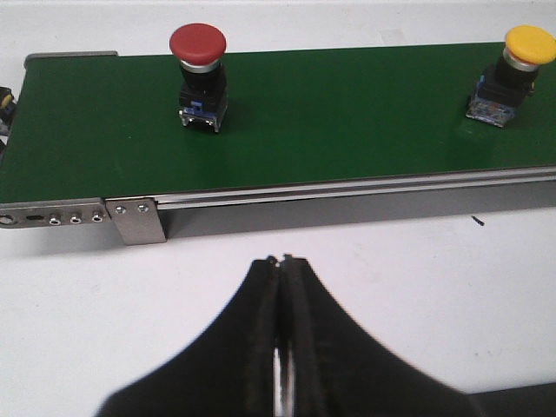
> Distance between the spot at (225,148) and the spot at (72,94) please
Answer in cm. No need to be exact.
About 14 cm.
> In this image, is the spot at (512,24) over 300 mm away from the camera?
Yes
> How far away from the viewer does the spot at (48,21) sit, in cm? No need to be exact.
Estimated at 51 cm.
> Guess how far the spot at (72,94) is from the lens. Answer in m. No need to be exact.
0.36 m from the camera.
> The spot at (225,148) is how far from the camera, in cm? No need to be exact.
Around 34 cm.
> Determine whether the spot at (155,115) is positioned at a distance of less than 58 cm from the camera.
Yes
